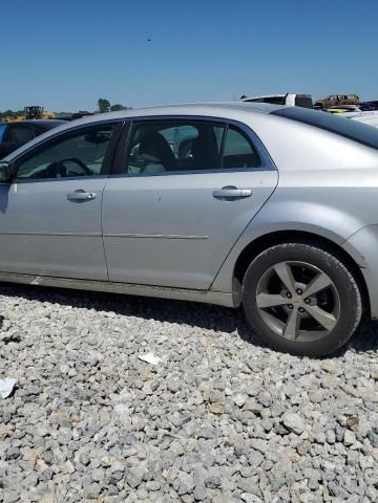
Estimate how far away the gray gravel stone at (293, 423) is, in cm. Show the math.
Opposite edges: (282, 423), (304, 423)
Physical size ≈ 11.7 cm
Apparent size = 304 − 282 = 22 px
Focal length ≈ 540 px
Distance from the camera = focal length × physical size / apparent size = 540 × 11.7 / 22 = 287.2 cm
